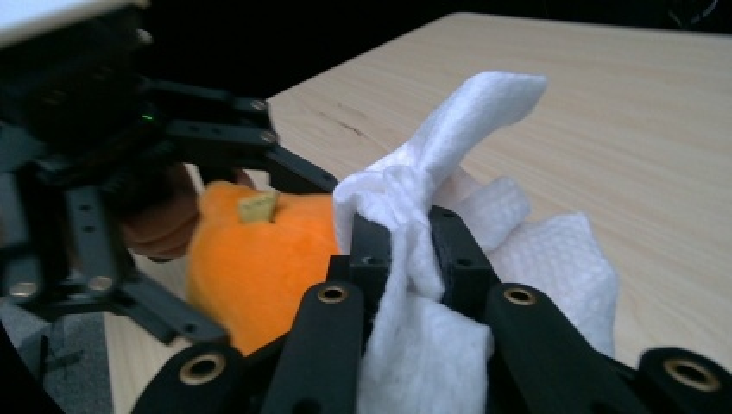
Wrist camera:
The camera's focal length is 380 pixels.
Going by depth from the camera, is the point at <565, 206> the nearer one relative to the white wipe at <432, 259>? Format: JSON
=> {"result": false}
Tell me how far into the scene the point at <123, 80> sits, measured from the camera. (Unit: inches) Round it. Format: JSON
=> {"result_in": 6}
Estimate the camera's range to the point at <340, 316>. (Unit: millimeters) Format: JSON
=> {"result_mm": 63}
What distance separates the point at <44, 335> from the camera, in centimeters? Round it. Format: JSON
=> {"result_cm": 119}
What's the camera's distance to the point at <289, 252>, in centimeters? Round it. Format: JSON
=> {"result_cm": 11}
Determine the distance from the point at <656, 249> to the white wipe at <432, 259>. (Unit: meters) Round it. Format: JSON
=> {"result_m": 0.20}
